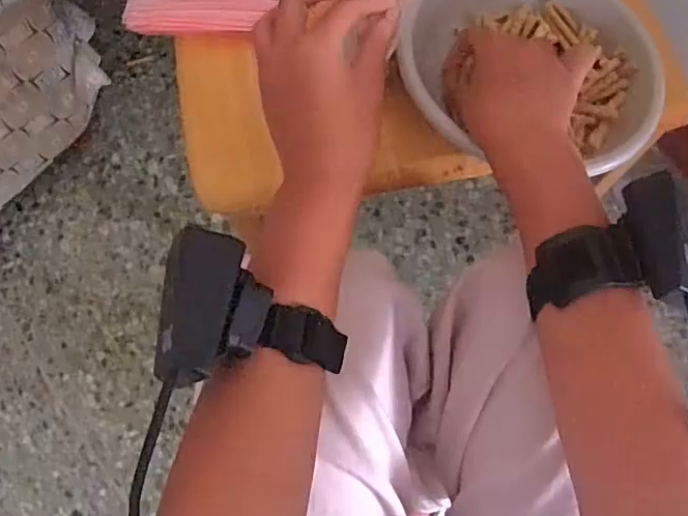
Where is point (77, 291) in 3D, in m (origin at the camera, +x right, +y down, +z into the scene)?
(-0.408, 0.043, 0.917)

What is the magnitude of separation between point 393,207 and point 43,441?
2.070 feet

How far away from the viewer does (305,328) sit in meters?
0.309

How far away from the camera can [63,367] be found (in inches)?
34.61

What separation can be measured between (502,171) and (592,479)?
0.179 metres

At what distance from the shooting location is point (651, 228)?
300mm

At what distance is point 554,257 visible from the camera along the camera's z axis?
32.3 cm

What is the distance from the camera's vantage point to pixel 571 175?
346 mm

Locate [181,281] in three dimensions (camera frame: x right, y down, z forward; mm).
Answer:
(-74, 10, 284)

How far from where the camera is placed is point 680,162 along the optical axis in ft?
3.101

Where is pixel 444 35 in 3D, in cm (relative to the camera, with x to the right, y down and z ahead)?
(7.7, -17.9, 48.2)

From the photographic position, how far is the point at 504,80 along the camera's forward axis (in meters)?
0.379

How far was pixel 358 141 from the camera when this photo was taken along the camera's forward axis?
34.9cm

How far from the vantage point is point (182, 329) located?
27.7 centimetres
